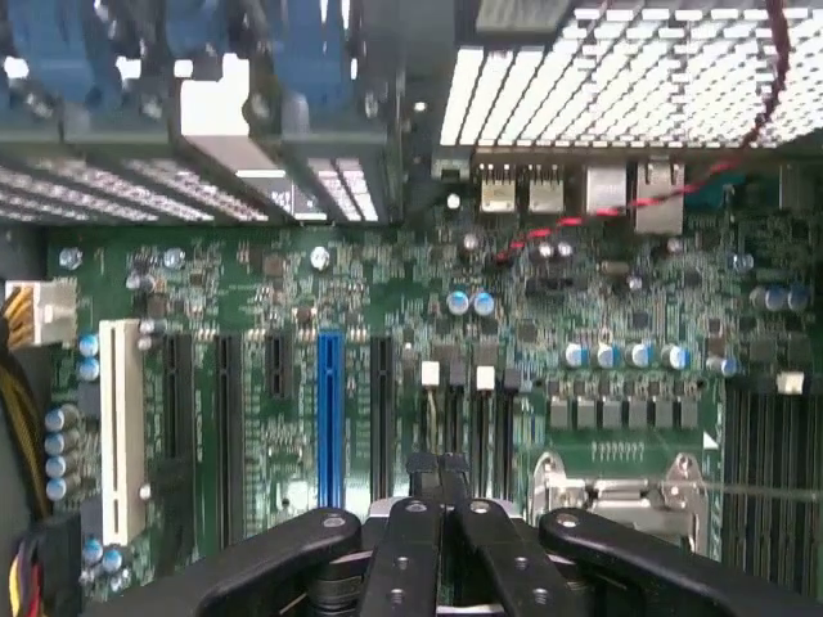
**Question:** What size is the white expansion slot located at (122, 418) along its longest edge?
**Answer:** 3.4 in.

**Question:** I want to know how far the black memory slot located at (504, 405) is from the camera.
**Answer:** 8.1 in.

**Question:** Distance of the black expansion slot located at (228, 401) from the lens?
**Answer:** 7.8 in.

